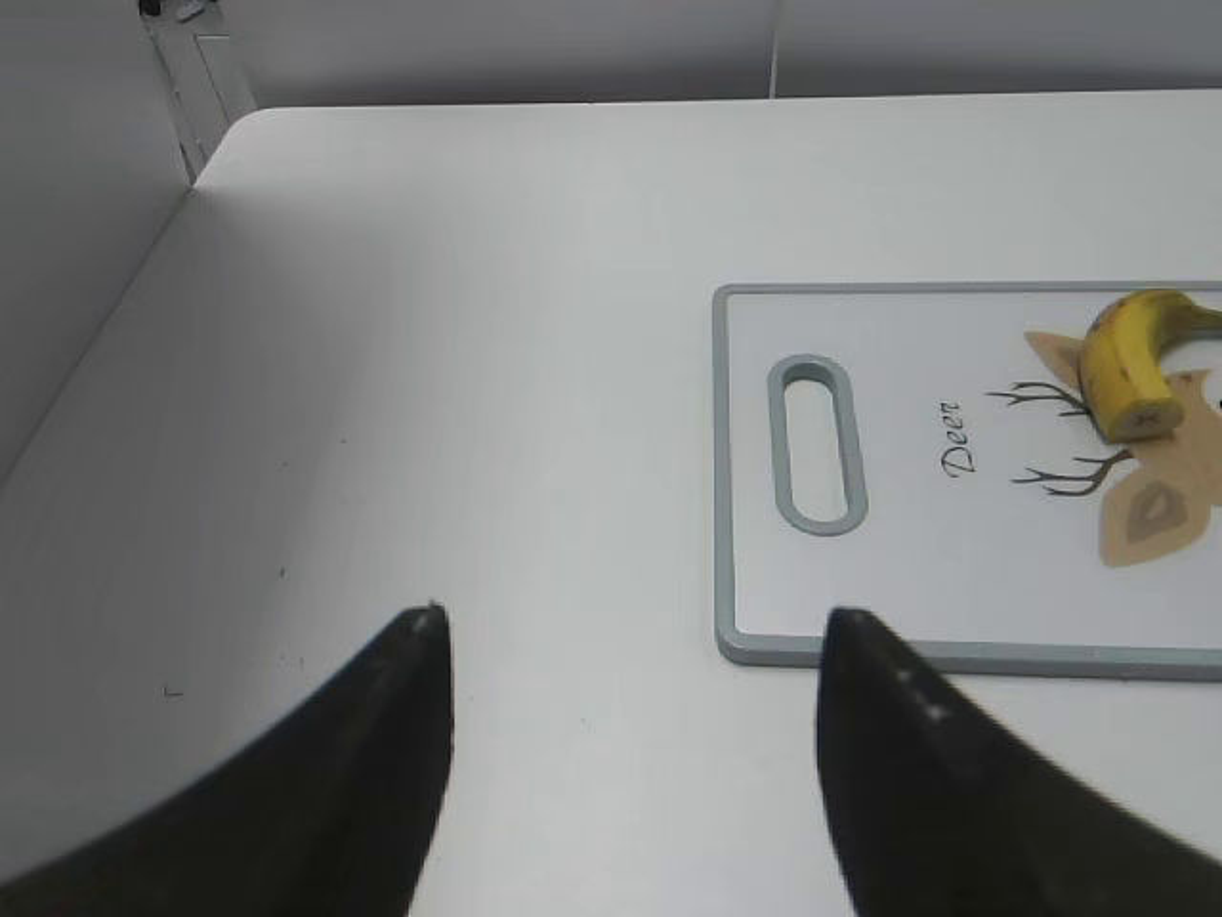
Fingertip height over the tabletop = 24 cm.
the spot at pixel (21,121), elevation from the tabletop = 12 cm.
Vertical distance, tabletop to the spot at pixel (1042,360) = 0 cm.
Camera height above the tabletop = 35 cm.
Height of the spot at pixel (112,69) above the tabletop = 10 cm.
